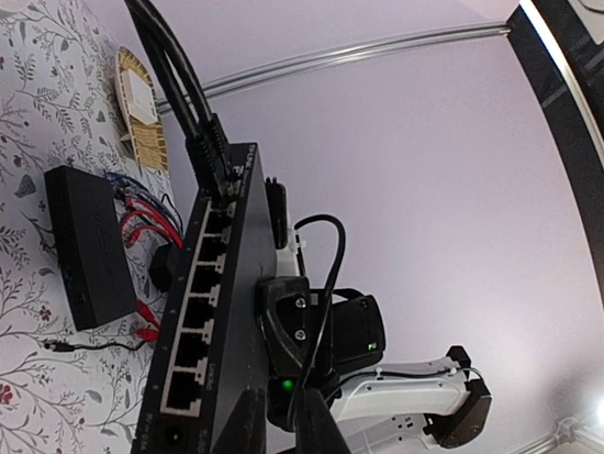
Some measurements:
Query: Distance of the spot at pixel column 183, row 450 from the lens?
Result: It's roughly 3.6 inches from the lens.
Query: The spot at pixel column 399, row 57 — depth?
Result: The depth is 33.0 inches.
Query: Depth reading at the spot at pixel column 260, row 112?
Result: Around 32.3 inches.
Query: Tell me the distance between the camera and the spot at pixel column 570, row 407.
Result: Looks like 27.3 inches.
